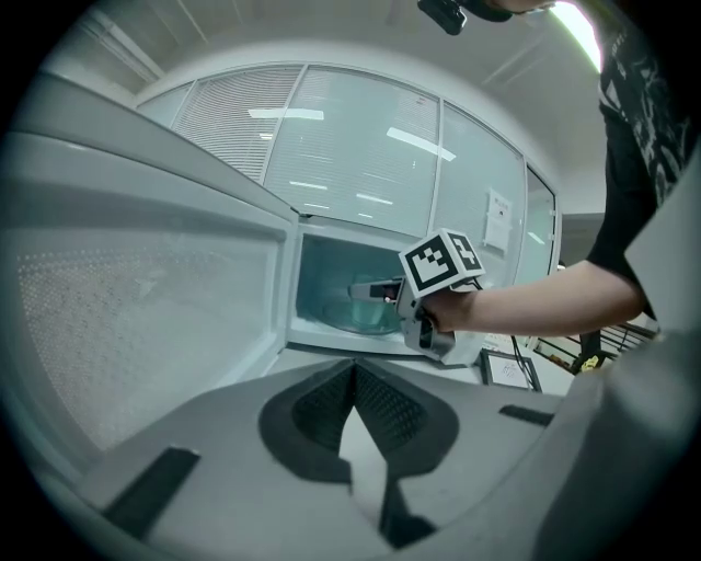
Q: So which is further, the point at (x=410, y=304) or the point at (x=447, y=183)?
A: The more distant is the point at (x=447, y=183).
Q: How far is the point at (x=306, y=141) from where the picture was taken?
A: 31.9 inches from the camera.
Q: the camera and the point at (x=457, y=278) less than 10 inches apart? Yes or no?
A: Yes
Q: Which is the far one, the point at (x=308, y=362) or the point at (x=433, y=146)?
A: The point at (x=433, y=146) is the more distant one.
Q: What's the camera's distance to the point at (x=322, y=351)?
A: It's about 12.4 inches away.
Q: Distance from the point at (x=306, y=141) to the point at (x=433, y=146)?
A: Somewhere around 33.4 inches.
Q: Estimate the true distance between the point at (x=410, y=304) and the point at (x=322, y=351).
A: ~8.2 inches
